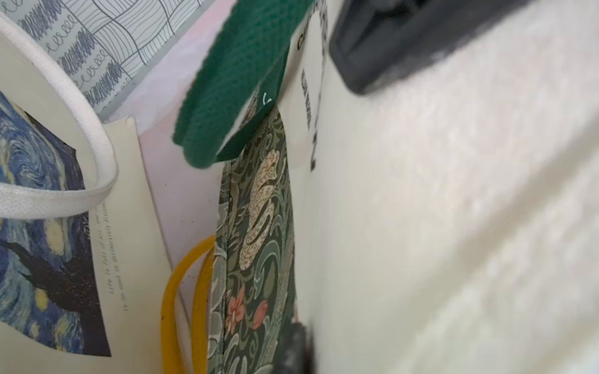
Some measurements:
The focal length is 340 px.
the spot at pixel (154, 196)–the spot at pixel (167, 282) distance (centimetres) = 10
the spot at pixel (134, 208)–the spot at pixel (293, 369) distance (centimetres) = 38
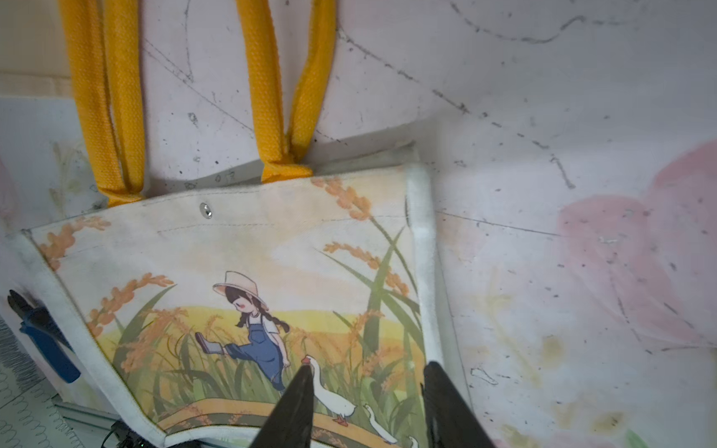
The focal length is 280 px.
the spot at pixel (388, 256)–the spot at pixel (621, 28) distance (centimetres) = 14
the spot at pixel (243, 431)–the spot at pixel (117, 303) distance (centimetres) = 17
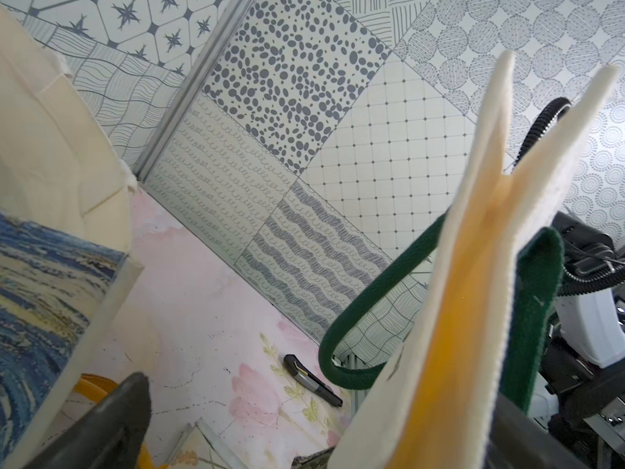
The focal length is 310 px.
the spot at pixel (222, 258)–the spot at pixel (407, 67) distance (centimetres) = 60
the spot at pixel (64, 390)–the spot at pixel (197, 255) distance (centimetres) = 56
